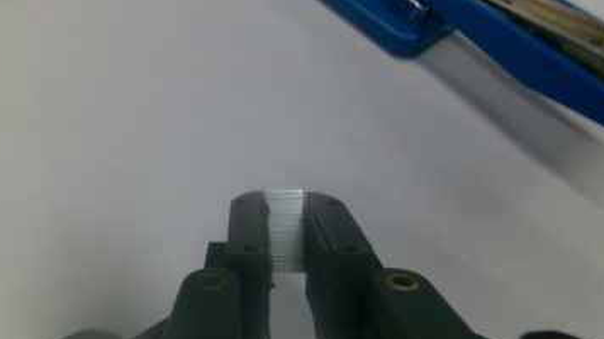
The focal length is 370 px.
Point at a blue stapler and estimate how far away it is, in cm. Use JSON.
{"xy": [543, 39], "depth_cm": 12.9}
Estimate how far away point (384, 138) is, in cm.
15.7
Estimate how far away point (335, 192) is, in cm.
15.0
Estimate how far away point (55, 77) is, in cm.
18.6
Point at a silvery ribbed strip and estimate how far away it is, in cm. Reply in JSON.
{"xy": [284, 200], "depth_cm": 9.2}
